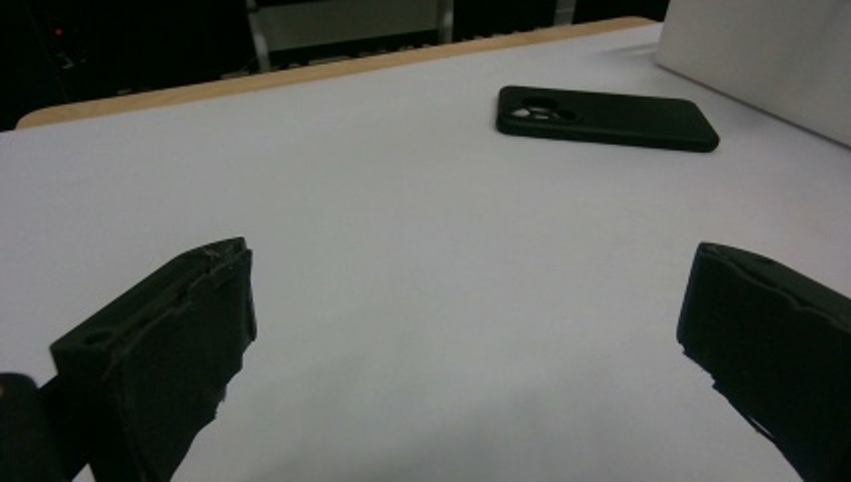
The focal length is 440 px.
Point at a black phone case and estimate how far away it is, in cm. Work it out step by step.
Pixel: (661, 123)
Endpoints: (499, 108), (711, 127)
Apparent size = √((711 - 499)² + (127 - 108)²) = 213 px
Physical size ≈ 16.1 cm
Distance = focal length × physical size / apparent size = 440 × 16.1 / 213 = 33.3 cm
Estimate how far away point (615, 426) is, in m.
0.164
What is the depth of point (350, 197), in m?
0.271
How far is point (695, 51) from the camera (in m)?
0.406
